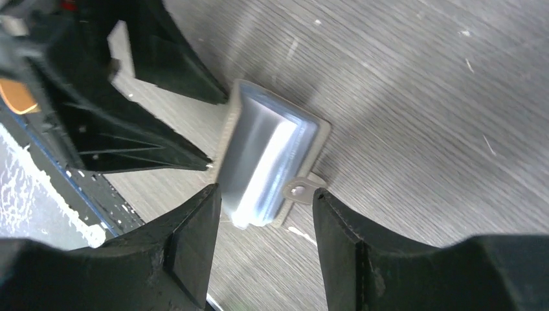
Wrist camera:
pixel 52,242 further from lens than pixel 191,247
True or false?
True
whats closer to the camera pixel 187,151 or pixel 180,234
pixel 180,234
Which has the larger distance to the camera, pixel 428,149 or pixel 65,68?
pixel 428,149
